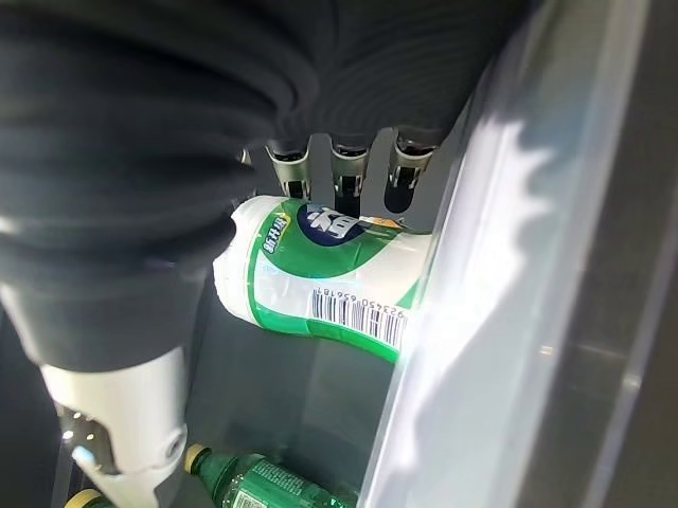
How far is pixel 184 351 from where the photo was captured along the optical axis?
71 millimetres

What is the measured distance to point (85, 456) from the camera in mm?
63

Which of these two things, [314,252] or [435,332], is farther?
[314,252]

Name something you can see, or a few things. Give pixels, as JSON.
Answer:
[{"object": "jar", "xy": [329, 280]}]

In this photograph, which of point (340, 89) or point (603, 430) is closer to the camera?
point (603, 430)

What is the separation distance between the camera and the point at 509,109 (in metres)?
0.06

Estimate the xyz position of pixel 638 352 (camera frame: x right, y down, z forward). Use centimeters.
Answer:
(4.4, 1.1, 4.6)

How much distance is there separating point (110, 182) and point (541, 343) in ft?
0.21

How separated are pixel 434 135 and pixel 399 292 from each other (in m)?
0.05

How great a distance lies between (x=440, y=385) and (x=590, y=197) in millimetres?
40

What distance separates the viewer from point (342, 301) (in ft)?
0.39

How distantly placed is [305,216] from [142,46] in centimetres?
9.8

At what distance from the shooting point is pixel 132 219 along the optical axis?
0.05m

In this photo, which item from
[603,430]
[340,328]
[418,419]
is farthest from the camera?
[340,328]

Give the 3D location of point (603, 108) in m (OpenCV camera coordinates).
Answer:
(0.054, -0.031, 0.064)

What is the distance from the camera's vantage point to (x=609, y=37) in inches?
2.44

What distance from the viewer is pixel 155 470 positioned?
2.76 inches

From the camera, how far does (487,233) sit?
6.4cm
